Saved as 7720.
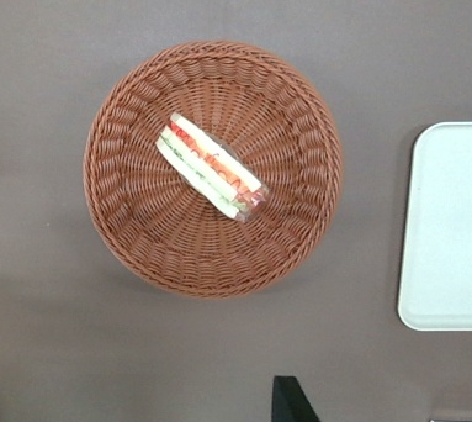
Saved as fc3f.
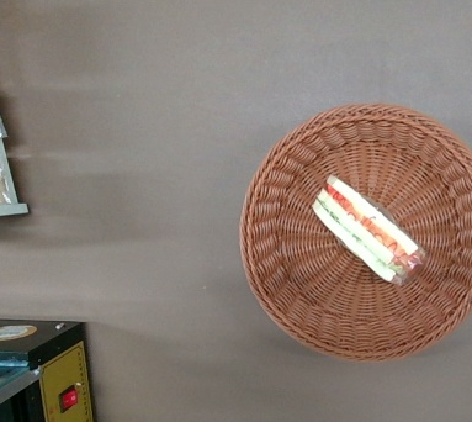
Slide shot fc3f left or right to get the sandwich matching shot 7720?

left

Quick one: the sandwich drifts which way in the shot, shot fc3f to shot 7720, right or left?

left

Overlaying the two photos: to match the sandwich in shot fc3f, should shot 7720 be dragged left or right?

right

